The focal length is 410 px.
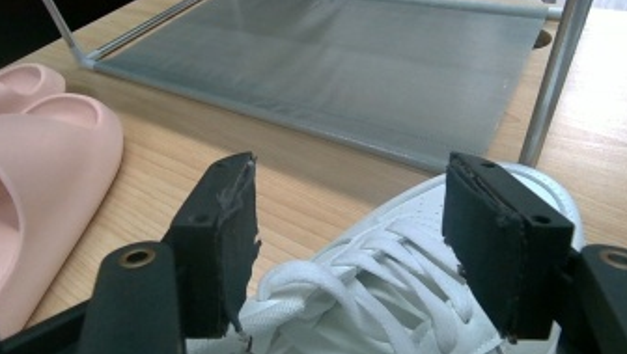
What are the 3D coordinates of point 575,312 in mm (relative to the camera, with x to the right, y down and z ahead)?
(43, 22, 67)

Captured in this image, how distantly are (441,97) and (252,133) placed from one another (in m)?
0.160

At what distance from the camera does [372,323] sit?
0.410ft

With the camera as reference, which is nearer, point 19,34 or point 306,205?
point 306,205

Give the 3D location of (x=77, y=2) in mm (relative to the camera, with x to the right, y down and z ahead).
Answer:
(-606, -449, 1019)

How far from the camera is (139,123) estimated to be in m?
0.371

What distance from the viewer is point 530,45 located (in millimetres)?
370

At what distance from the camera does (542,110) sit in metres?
0.205

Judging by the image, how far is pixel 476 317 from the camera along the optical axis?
134 mm

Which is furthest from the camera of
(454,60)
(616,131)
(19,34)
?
(19,34)

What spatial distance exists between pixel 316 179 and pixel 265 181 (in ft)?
0.122

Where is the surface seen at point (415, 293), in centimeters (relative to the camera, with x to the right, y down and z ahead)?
(3.3, 3.8, 13.5)

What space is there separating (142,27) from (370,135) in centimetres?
37.1

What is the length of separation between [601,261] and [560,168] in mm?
237

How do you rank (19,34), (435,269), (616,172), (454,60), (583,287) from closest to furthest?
(583,287) < (435,269) < (616,172) < (454,60) < (19,34)

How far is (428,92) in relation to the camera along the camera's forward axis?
0.343 metres

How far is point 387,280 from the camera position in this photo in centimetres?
14.2

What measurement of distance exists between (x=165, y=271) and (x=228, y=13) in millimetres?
511

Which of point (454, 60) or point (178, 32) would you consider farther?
point (178, 32)

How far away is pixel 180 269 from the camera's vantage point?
0.239 feet

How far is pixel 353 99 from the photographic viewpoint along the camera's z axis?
1.146ft

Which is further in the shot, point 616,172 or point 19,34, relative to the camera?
point 19,34

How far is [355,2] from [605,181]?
0.344m
